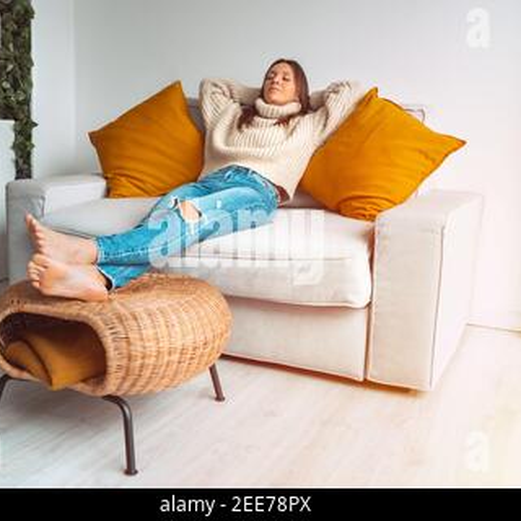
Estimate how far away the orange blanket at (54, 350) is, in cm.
156.0
